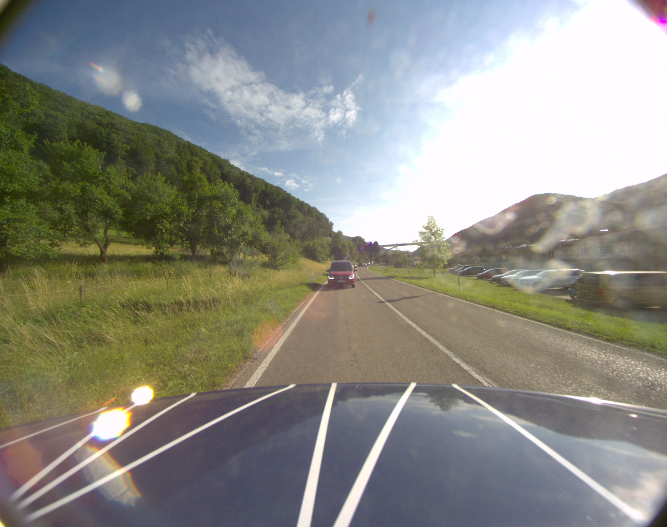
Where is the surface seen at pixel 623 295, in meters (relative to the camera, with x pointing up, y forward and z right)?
(-1.42, 11.57, 14.24)

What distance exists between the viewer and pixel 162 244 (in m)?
15.8

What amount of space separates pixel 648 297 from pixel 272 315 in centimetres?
1748

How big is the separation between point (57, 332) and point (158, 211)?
1226 centimetres

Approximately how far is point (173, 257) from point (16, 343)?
40.5ft

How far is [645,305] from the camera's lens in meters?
11.3

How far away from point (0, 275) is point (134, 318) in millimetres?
9021

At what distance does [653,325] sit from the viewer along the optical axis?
9.30m

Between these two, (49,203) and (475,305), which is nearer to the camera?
(475,305)

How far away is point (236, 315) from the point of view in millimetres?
7644

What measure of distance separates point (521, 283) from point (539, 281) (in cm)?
123

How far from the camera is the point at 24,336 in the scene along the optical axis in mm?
4894

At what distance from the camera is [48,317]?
5571 millimetres

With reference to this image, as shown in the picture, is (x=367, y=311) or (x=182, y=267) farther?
(x=182, y=267)

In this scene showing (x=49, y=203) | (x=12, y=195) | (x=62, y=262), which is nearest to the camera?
(x=12, y=195)

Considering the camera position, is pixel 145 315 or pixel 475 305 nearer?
pixel 145 315

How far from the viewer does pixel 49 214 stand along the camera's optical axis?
37.5ft

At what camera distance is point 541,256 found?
45742mm

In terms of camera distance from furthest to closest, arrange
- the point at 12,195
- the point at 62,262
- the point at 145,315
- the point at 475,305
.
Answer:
the point at 62,262, the point at 12,195, the point at 475,305, the point at 145,315

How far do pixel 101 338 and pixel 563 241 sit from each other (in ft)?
182

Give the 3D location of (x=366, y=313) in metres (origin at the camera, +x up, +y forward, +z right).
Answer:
(-1.59, 7.94, 1.06)

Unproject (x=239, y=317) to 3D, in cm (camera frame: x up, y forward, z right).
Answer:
(-153, 694, -283)

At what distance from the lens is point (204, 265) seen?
20.0 m
